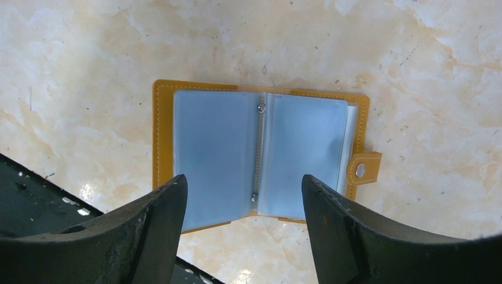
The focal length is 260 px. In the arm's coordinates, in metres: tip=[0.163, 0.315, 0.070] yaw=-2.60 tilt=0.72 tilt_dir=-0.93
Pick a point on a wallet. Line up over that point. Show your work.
Wallet: pixel (244, 137)
Spot straight below the gripper: (250, 161)
Error right in the picture ≈ -0.004 m
Error up in the picture ≈ 0.019 m
Picture right, in the arm's axes = (cos(yaw), sin(yaw)) = (cos(-2.60), sin(-2.60)) = (-0.857, -0.516)
Picture up, in the arm's axes = (-sin(yaw), cos(yaw)) = (0.516, -0.857)
Move = error right × picture right + error up × picture up = -0.004 × (-0.857, -0.516) + 0.019 × (0.516, -0.857) = (0.013, -0.014) m
Target = tip + move = (0.163, 0.315) + (0.013, -0.014) = (0.176, 0.301) m
Length of the move = √(0.013² + (-0.014)²) = 0.019 m
Lined up before the move (within 0.02 m)? 0.019 < 0.02, so yes
